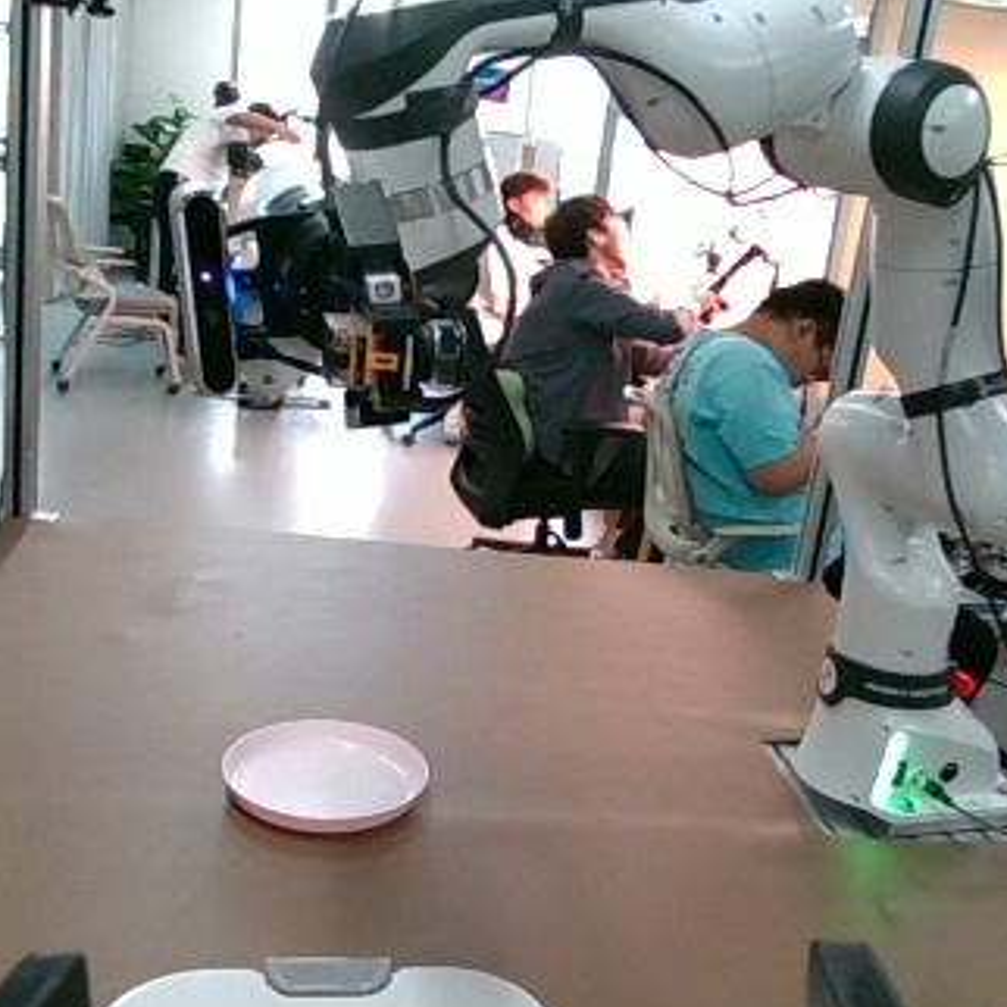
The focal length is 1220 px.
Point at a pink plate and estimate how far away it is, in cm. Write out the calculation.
Position in the image: (304, 777)
Edge pixels: (226, 777), (426, 777)
Size in pixels = 426 - 226 = 200 px
Actual size ~ 17.7 cm
Distance = focal length * actual size / size in pixels = 1220 * 17.7 / 200 = 108.0 cm
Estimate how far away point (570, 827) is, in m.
1.08
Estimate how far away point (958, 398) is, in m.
1.00
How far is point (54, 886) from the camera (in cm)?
91.0
